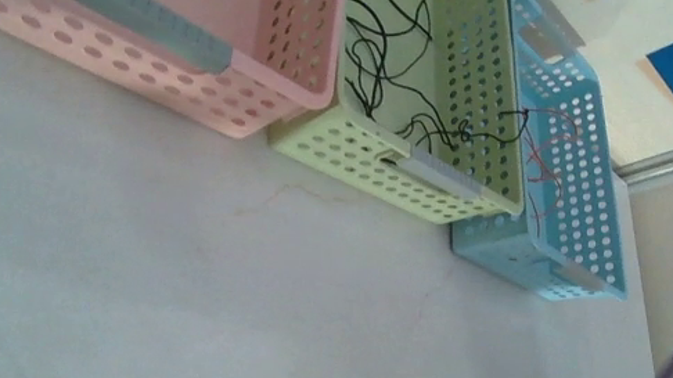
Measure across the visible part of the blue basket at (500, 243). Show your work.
True size ≈ 30.4 cm
Opposite edges: (538, 6), (538, 292)
Apparent size = 292 - 6 = 286 px
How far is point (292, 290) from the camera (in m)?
0.363
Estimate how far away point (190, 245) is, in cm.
31.7
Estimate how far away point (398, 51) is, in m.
0.511
